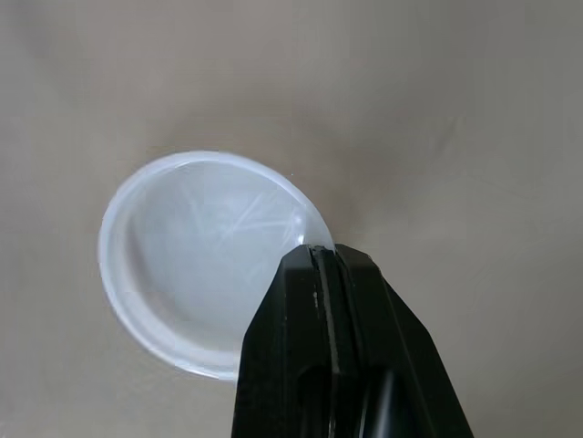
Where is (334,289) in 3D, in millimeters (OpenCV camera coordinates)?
(8, 13, 70)

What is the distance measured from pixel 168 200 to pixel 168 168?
0.010 m

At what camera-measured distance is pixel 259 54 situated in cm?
10.2

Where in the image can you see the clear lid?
[201,265]

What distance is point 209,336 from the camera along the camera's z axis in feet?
0.355

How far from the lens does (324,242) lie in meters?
0.094

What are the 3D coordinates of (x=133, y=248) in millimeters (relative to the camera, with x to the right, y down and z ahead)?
(-47, 8, 103)

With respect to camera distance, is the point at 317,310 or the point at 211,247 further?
the point at 211,247

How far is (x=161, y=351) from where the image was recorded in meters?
0.103

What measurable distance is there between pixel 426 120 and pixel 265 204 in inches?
2.20

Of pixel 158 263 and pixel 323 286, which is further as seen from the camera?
pixel 158 263

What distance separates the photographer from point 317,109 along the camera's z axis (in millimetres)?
107

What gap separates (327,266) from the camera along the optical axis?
0.250 ft

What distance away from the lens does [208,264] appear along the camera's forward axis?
0.359 ft

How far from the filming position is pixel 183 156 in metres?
0.095

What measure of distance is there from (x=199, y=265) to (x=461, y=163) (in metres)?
0.087
